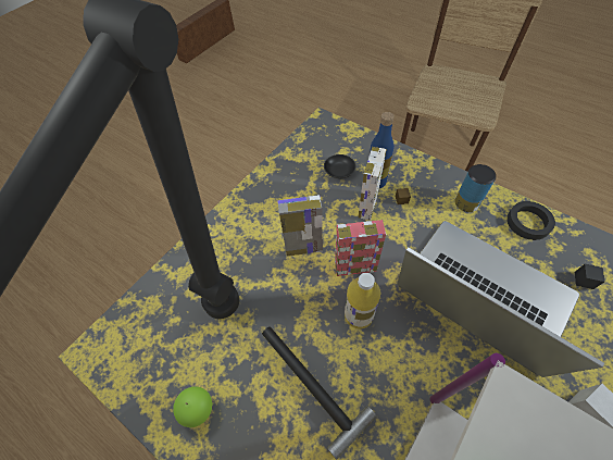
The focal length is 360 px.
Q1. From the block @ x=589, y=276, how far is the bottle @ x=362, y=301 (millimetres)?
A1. 548 mm

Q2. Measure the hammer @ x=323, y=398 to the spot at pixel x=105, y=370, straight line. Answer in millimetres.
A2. 484 mm

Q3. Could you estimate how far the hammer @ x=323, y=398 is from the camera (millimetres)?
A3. 723 mm

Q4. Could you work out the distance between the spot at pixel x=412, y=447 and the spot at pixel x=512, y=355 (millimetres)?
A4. 284 mm

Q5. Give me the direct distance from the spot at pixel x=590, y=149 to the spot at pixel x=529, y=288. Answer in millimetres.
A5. 1976 mm

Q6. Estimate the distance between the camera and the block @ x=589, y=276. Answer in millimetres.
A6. 826 mm

